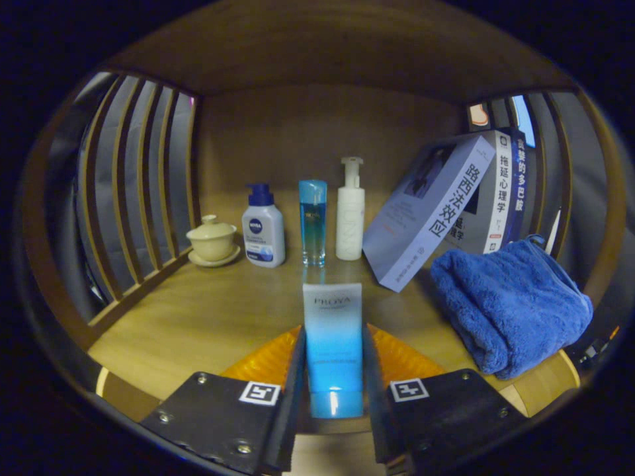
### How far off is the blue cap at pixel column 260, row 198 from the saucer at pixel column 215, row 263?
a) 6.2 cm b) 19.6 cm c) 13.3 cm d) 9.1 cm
c) 13.3 cm

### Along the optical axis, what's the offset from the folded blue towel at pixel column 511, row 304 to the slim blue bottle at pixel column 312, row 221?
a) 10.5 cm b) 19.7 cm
b) 19.7 cm

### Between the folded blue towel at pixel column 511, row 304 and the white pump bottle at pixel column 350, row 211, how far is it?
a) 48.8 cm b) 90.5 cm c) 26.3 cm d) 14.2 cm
c) 26.3 cm

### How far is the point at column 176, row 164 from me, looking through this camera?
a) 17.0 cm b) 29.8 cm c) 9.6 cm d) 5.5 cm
b) 29.8 cm

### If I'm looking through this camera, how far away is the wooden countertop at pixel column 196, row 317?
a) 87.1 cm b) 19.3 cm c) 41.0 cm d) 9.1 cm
b) 19.3 cm

